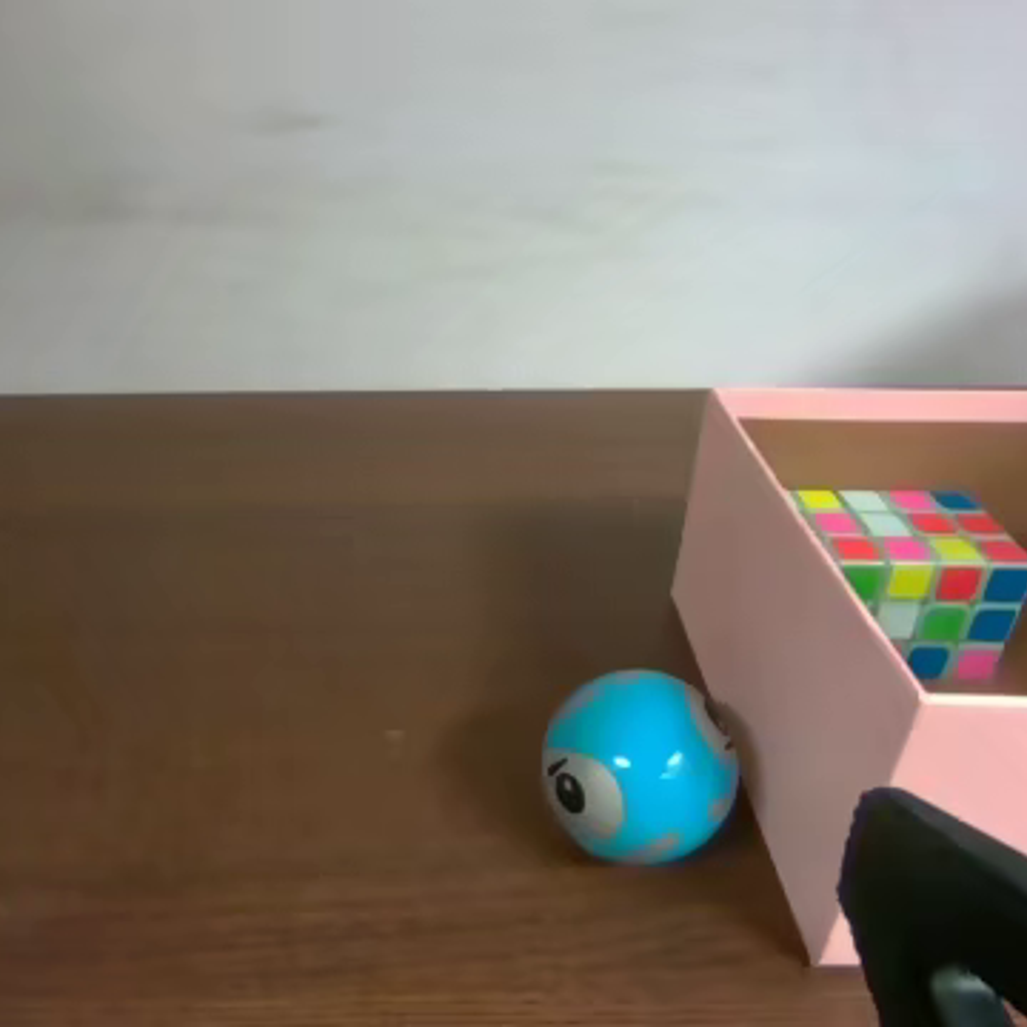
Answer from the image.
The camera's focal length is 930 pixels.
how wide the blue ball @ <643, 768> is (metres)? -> 0.058 m
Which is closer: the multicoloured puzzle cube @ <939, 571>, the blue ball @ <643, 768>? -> the blue ball
